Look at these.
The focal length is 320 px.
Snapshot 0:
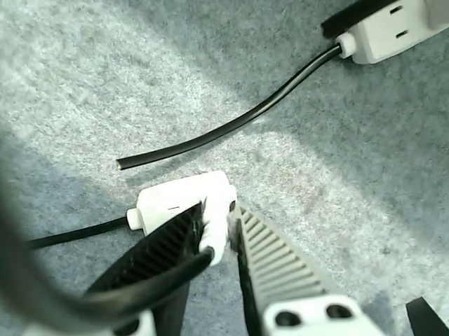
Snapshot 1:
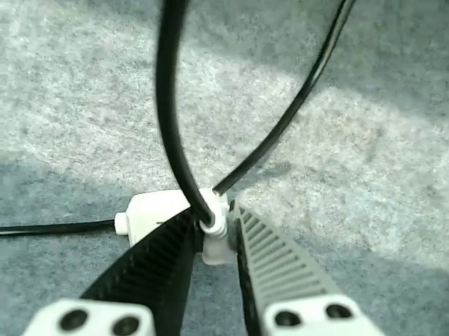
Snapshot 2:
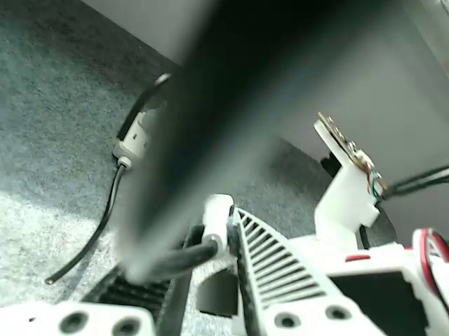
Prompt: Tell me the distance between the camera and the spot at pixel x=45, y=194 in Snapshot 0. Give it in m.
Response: The depth is 0.166 meters.

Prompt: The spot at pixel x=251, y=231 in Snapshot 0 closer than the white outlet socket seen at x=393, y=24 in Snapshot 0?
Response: yes

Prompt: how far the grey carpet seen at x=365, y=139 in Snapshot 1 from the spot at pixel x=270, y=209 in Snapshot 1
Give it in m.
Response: That's roughly 0.064 meters.

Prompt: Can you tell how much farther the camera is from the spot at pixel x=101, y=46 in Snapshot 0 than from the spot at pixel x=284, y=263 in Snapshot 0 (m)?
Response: Close to 0.055 meters.

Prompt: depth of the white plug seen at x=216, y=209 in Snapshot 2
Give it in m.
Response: I'd say 0.130 meters.

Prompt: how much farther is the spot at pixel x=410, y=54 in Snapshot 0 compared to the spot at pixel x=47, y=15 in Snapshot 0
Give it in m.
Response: 0.038 meters behind.

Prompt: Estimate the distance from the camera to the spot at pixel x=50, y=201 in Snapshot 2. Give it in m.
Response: Around 0.237 meters.

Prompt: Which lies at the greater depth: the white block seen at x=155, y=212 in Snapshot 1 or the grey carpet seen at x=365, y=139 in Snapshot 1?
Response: The grey carpet is further.

